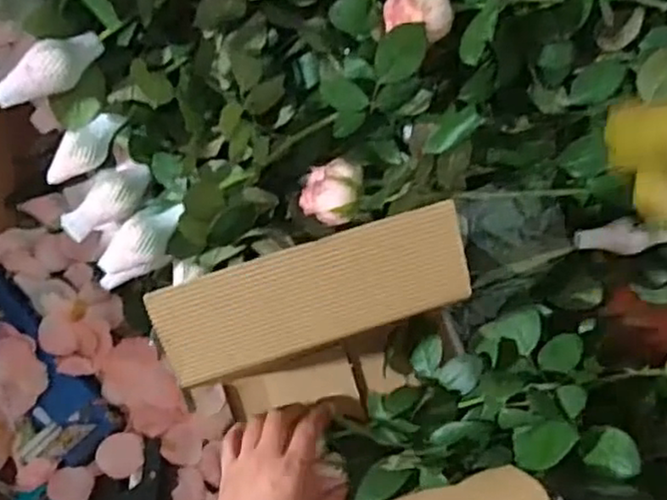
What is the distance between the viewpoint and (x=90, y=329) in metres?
0.638

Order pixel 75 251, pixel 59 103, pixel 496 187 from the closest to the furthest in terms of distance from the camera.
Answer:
pixel 59 103
pixel 496 187
pixel 75 251

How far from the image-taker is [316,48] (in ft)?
1.821

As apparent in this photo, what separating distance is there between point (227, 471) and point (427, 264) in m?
0.249

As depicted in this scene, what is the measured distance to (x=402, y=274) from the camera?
0.464 meters

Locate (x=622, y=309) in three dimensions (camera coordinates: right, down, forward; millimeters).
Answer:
(267, 58, 636)

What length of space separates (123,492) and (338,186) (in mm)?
355

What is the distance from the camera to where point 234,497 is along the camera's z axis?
51.2cm

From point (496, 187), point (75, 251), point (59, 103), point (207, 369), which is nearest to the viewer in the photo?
point (207, 369)

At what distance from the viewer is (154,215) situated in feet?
1.810

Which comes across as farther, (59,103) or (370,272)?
(59,103)

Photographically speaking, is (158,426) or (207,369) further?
(158,426)

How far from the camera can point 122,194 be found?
560 millimetres

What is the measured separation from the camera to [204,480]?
62.1 centimetres

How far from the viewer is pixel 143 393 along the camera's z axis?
63.8cm

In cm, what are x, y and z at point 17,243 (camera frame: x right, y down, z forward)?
(-32.2, -0.5, 66.8)

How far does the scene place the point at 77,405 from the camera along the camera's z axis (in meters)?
0.623

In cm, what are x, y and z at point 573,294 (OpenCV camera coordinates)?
(22.2, 4.4, 63.9)

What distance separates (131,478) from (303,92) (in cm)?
38.6

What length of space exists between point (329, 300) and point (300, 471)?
5.92 inches

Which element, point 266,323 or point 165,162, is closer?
point 266,323

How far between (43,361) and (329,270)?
13.19 inches
